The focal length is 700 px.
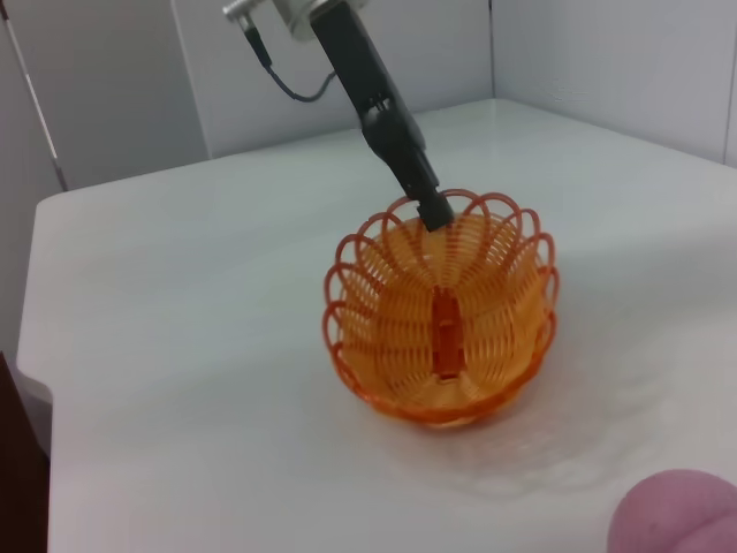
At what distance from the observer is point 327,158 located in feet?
2.65

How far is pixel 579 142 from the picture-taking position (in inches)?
28.93

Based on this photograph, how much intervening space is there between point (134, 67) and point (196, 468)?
83.7cm

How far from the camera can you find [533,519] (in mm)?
286

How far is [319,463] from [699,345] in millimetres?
214

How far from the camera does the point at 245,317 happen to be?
0.48 metres

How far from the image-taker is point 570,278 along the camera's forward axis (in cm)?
46.8

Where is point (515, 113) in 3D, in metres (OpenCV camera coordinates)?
(0.175, -0.207, 0.880)

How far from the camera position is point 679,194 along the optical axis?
1.883 ft

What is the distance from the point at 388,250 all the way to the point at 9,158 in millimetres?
855

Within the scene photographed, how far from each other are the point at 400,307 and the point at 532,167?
0.32m

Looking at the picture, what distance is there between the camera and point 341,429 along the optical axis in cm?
35.5

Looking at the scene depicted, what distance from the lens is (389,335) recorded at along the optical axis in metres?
0.41

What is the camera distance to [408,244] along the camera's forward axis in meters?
0.42

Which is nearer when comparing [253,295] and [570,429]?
[570,429]

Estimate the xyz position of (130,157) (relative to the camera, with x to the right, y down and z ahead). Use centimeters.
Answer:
(-38.1, -18.8, 109.1)

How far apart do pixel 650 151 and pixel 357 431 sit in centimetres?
47.2

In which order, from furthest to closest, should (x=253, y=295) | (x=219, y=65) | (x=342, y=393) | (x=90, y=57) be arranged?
(x=90, y=57), (x=219, y=65), (x=253, y=295), (x=342, y=393)

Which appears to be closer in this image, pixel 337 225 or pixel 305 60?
pixel 337 225

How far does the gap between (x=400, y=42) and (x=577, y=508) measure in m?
0.73

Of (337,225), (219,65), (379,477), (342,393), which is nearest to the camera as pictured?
(379,477)

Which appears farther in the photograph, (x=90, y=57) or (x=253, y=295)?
(x=90, y=57)

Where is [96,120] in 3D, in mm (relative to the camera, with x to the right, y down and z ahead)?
(-420, -236, 1055)
